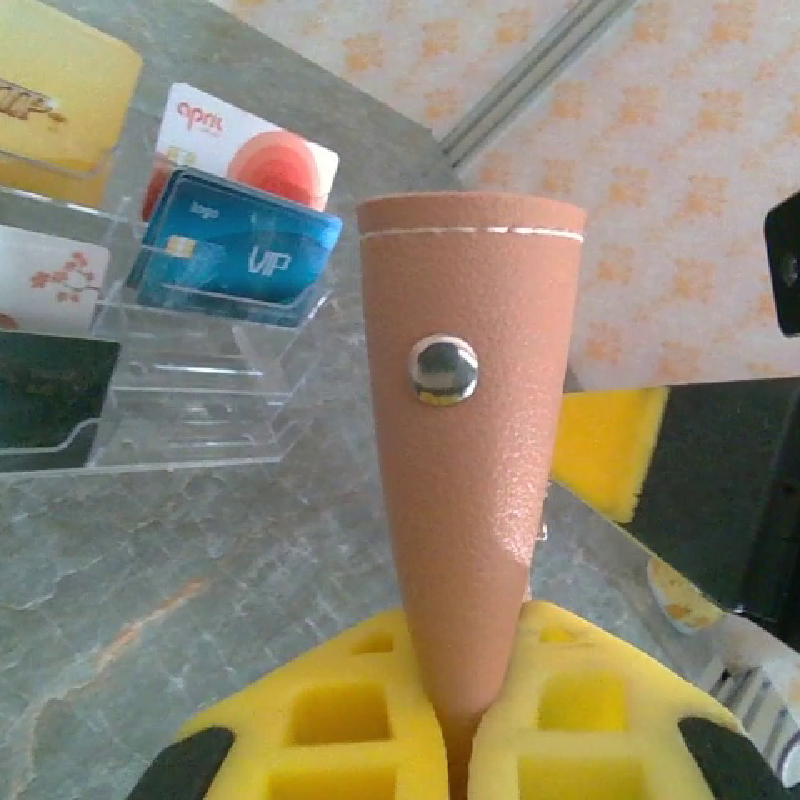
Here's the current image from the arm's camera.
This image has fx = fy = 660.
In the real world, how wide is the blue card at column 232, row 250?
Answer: About 5.7 cm.
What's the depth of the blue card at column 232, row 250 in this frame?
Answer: About 27.8 cm.
